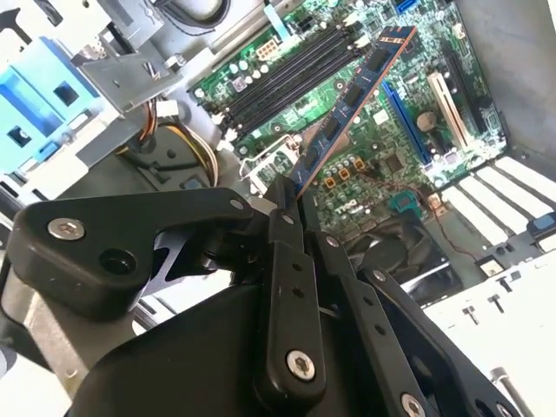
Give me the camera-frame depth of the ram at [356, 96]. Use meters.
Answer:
0.142 m.
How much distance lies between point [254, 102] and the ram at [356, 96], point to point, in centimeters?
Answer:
21.2 cm.
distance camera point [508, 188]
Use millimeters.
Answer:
332 mm.
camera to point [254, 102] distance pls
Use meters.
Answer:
0.337 m.
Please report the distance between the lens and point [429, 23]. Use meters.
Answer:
0.310 m.
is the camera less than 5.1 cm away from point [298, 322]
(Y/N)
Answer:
N.
